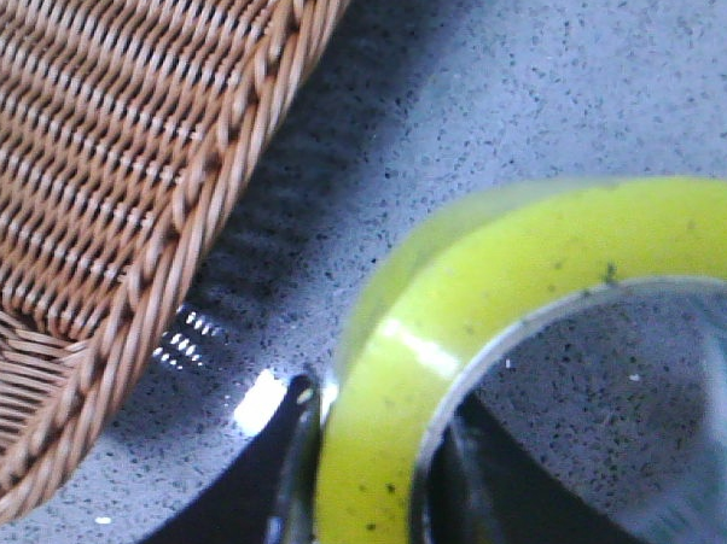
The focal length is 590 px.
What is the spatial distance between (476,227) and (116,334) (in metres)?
0.111

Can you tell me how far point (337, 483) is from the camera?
101 millimetres

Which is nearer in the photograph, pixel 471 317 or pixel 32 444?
pixel 471 317

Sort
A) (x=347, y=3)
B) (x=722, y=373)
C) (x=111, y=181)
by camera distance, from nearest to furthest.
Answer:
(x=722, y=373) < (x=347, y=3) < (x=111, y=181)

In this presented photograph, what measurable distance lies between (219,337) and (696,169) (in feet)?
0.602

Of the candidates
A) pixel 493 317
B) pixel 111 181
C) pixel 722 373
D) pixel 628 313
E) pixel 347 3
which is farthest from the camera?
pixel 111 181

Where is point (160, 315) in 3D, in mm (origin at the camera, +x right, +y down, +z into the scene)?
(-56, 12, 163)

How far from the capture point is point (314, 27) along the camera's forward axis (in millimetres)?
167

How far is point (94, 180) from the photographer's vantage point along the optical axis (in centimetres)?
22.8

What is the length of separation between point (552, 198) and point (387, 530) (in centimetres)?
6.2

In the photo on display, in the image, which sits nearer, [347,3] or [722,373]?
[722,373]

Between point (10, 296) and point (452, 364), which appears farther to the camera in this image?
point (10, 296)

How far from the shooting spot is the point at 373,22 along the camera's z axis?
9.12 inches

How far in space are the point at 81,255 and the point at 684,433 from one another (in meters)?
0.221

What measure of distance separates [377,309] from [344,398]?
0.017 m

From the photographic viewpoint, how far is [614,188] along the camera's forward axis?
0.312 feet

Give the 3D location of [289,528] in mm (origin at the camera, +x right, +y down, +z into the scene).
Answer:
(-11, 38, 88)

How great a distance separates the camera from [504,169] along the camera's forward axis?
0.715 ft

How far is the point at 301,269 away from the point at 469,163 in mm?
75

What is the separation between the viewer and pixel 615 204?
9.4 centimetres

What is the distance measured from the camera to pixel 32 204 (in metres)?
0.229

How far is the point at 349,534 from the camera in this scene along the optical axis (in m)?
0.103

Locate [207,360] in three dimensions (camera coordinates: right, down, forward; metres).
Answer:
(-0.059, 0.033, 0.225)
